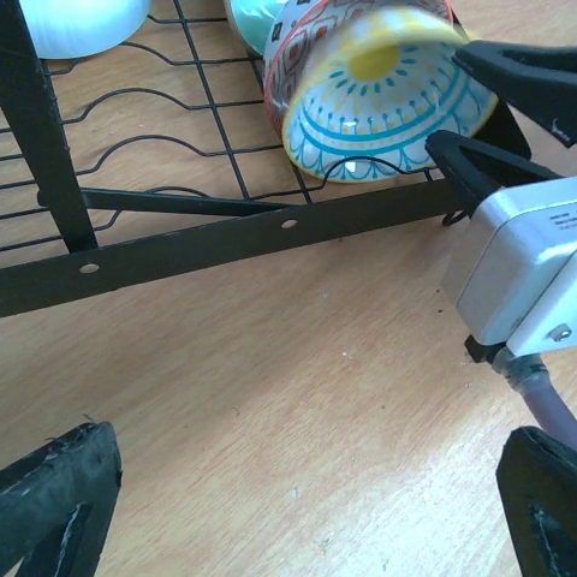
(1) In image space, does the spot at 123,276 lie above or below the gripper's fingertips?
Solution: In the image, the spot at 123,276 is above the gripper's fingertips.
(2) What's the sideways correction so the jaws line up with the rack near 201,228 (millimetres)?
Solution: Probably 49 millimetres left.
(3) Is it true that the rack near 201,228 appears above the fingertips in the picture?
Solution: Yes.
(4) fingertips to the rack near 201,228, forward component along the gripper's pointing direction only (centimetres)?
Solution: About 13 centimetres, forward only.
